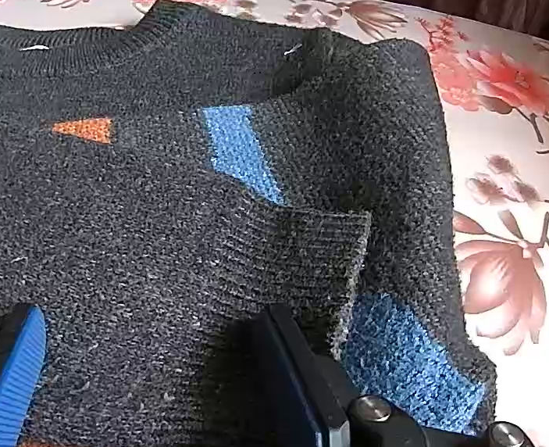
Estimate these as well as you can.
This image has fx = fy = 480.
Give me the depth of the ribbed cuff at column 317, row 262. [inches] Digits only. 5.3
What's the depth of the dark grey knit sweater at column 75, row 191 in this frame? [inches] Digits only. 5.8
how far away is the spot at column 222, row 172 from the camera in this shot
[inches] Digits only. 6.6
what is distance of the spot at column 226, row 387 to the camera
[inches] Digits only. 4.4
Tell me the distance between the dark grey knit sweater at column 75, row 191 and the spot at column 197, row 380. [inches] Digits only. 3.0
